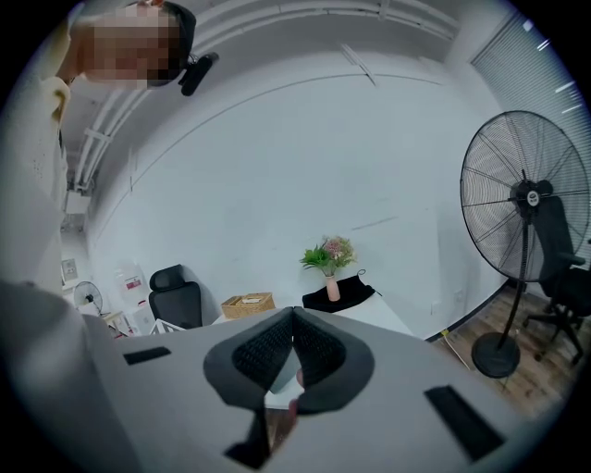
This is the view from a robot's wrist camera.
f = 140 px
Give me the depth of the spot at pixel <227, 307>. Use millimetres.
About 666 mm
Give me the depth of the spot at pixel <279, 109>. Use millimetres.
About 712 mm
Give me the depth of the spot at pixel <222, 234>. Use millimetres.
About 811 mm
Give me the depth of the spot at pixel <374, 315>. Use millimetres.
About 438 mm
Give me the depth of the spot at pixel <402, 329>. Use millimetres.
About 319 mm
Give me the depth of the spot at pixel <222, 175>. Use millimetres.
About 785 mm
